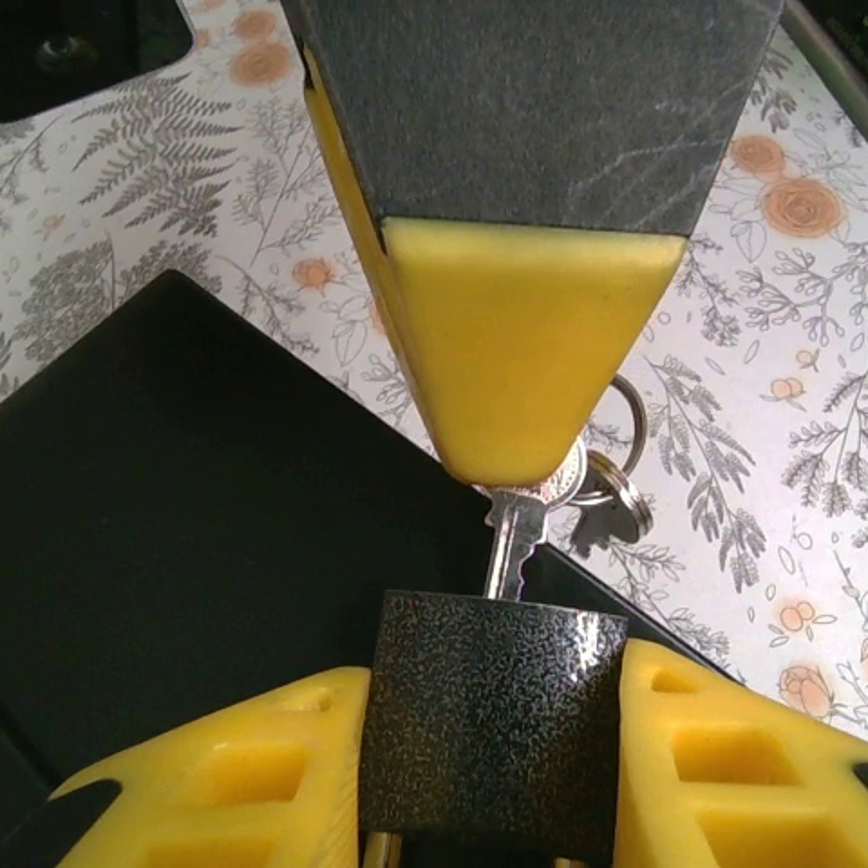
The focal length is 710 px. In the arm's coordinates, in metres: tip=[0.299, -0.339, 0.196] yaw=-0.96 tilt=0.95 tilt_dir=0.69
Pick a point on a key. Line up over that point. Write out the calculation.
Key: pixel (509, 545)
Spot straight below the gripper: (482, 692)
Offset right in the image ≈ 0.005 m
Offset up in the image ≈ 0.019 m
Image right, in the arm's axes = (cos(yaw), sin(yaw)) = (cos(-0.96), sin(-0.96)) = (0.574, -0.819)
Image up, in the arm's axes = (-sin(yaw), cos(yaw)) = (0.819, 0.574)
Move = offset right × image right + offset up × image up = 0.005 × (0.574, -0.819) + 0.019 × (0.819, 0.574) = (0.018, 0.007) m
Target = tip + move = (0.299, -0.339) + (0.018, 0.007) = (0.317, -0.332) m
Length of the move = √(0.018² + 0.007²) = 0.019 m
Lined up already (within 0.02 m)? 0.019 < 0.02, so yes
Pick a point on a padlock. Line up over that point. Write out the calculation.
Padlock: pixel (500, 733)
Spot straight below the gripper: (482, 692)
Offset right in the image ≈ 0.003 m
Offset up in the image ≈ -0.006 m
Image right, in the arm's axes = (cos(yaw), sin(yaw)) = (cos(-0.96), sin(-0.96)) = (0.574, -0.819)
Image up, in the arm's axes = (-sin(yaw), cos(yaw)) = (0.819, 0.574)
Move = offset right × image right + offset up × image up = 0.003 × (0.574, -0.819) + (-0.006) × (0.819, 0.574) = (-0.003, -0.006) m
Target = tip + move = (0.299, -0.339) + (-0.003, -0.006) = (0.296, -0.345) m
Length of the move = √((-0.003)² + (-0.006)²) = 0.007 m
Lined up already (within 0.02 m)? 0.007 < 0.02, so yes
